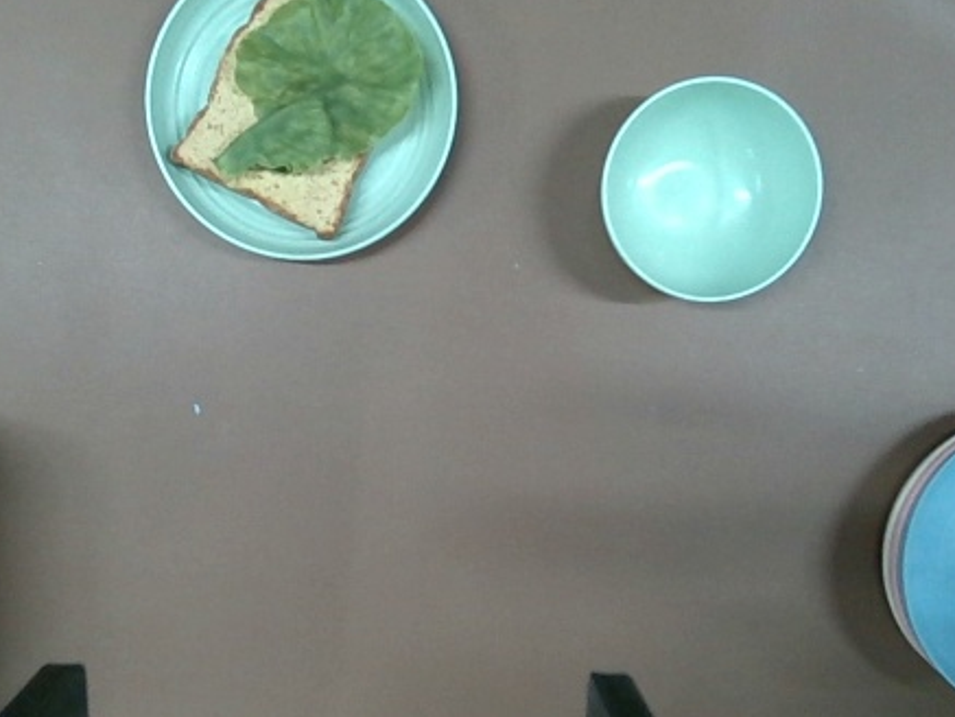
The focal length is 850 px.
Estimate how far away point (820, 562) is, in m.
0.59
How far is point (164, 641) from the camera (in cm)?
59.8
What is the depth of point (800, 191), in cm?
53.1
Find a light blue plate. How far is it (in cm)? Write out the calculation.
Location: (396, 182)
Opposite edges: (163, 30), (441, 169)
Apparent size = sqrt((441 - 163)^2 + (169 - 30)^2) = 311 px
Real size: about 20.0 cm
Distance from the camera = focal length * real size / apparent size = 850 * 20.0 / 311 = 54.7 cm
